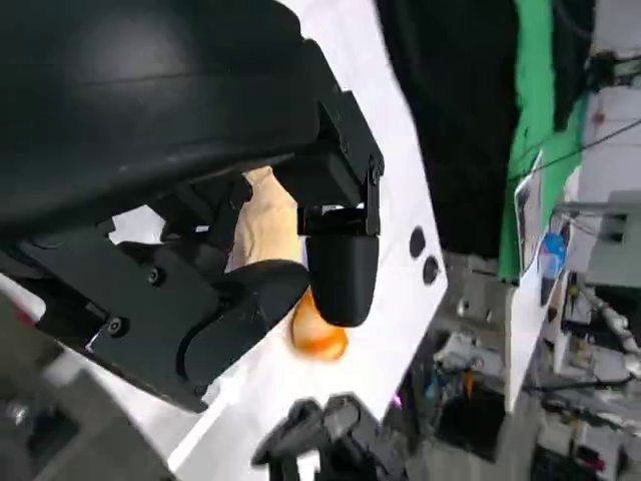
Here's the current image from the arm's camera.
The actual distance between the point at x=592, y=442 and the point at x=378, y=405 is close to 3.75 metres.
Of the point at x=300, y=375 and the point at x=541, y=287, the more distant from the viewpoint is the point at x=541, y=287.
Between the point at x=567, y=356 and the point at x=144, y=219, the object deeper in the scene is the point at x=567, y=356.
As far as I can tell, the point at x=525, y=461 is 3.36 metres from the camera.
Relative to the camera, the point at x=378, y=405 sits at a depth of 0.66 metres.
The point at x=592, y=442 lies at roughly 3.34 metres from the camera.
